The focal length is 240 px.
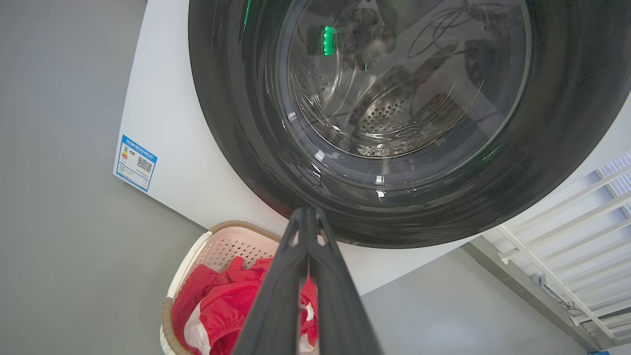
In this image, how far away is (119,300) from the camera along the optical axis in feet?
1.155

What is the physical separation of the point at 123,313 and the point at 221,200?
21.5 centimetres

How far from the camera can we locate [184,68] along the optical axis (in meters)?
0.299

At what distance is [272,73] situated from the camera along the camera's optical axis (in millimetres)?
293

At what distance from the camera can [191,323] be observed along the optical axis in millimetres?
326

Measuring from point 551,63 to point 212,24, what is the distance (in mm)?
338

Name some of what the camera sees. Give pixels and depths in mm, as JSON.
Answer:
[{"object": "perforated steel drum", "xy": [389, 116], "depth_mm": 337}]

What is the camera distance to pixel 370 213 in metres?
0.363

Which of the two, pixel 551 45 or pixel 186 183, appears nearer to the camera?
pixel 551 45

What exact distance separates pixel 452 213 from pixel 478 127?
0.119 metres

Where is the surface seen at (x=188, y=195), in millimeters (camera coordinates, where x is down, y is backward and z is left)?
(42, -446, 234)

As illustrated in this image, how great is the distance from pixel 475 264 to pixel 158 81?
1.592m

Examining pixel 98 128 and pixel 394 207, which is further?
pixel 98 128

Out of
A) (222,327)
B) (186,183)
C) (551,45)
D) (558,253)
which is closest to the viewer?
(551,45)

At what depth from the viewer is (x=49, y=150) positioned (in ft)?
1.347

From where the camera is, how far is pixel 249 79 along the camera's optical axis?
27.5cm

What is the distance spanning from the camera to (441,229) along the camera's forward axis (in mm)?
344

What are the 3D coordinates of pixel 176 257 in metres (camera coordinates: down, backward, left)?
(0.154, -0.439, 0.254)
